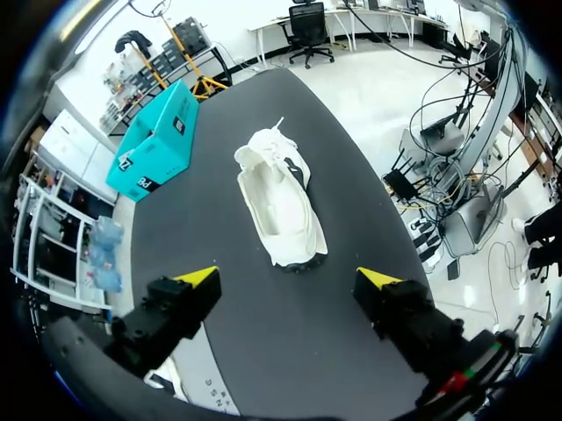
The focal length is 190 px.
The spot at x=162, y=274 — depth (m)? 0.359 m
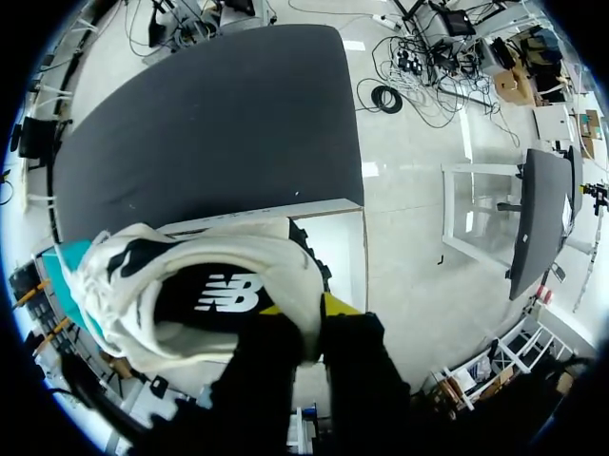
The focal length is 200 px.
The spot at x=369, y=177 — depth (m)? 1.129 m
